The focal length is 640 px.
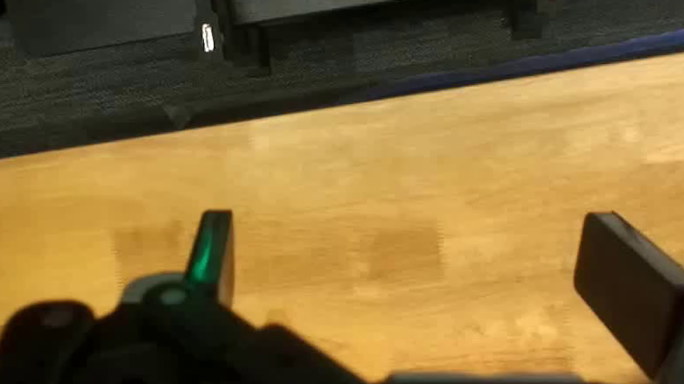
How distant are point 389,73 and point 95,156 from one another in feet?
2.834

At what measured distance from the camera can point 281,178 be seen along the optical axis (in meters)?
0.502

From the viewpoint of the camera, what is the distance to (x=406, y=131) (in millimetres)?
481

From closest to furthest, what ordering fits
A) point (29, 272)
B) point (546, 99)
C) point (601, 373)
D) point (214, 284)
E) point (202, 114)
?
point (214, 284), point (546, 99), point (601, 373), point (29, 272), point (202, 114)

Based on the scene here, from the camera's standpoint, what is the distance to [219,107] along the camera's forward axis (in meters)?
1.361

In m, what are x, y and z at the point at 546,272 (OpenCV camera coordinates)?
(0.148, 0.058, 0.485)

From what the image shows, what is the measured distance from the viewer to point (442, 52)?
4.226 ft

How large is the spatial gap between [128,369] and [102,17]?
19.25 inches

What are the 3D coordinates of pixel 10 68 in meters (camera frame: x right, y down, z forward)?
(-0.766, -0.286, 1.417)

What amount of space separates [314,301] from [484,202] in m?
0.153

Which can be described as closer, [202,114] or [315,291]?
[315,291]

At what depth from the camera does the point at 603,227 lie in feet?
0.509

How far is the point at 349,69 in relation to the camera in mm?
1312

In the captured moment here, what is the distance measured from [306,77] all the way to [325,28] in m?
0.106

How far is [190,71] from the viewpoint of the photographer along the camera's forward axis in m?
1.355

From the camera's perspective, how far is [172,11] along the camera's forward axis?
1.716ft

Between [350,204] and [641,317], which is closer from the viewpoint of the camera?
[641,317]

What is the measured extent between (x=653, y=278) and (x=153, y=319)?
9.8 cm

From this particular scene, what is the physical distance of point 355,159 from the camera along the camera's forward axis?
0.491 m

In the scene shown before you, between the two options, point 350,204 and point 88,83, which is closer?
point 350,204

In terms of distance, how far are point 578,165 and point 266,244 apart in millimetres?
239

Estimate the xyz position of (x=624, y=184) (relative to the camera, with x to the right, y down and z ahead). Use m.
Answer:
(0.194, -0.006, 0.466)

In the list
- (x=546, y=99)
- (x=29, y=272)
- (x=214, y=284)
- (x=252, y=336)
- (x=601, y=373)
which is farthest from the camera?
(x=29, y=272)
